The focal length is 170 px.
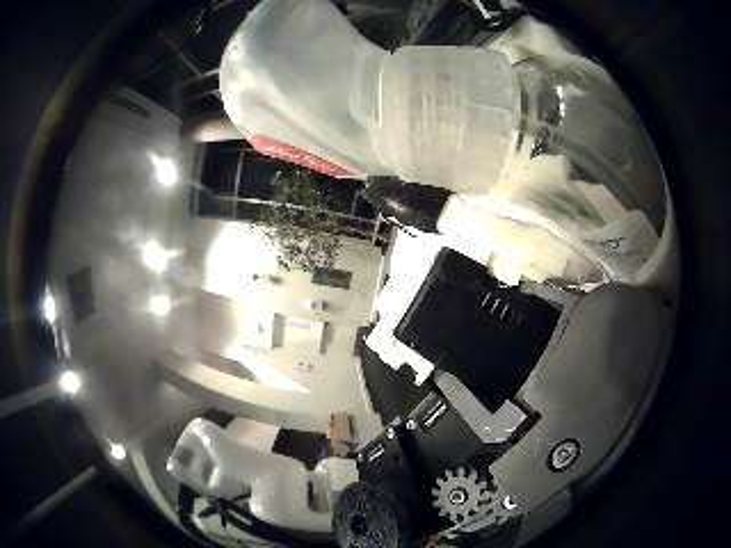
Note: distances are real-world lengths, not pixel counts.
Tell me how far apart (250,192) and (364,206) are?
227.1 cm

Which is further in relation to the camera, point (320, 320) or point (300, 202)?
point (320, 320)

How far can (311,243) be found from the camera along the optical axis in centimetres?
216.9

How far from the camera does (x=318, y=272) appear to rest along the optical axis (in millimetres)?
3112

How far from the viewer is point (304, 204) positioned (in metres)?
2.054

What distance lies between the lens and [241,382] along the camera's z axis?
96.44 inches

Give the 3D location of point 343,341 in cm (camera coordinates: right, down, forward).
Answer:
(-38.1, 161.9, 372.0)

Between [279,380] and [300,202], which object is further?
[279,380]

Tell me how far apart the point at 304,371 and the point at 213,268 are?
2834 mm

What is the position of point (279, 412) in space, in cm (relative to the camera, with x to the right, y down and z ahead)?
(-131.4, 233.5, 216.4)

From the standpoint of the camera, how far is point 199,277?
9.274ft

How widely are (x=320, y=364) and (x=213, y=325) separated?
2586 millimetres

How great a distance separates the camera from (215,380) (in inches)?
88.58

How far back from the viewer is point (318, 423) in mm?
2143

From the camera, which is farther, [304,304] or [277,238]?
[304,304]

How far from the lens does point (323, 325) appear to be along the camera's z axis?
141.91 inches

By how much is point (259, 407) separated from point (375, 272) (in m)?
3.169

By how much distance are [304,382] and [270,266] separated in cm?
240.9

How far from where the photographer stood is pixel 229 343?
10.526 ft

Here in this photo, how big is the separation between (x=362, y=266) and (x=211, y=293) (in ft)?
10.582

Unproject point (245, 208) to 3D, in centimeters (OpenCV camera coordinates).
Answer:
(-225.9, -116.7, 296.1)
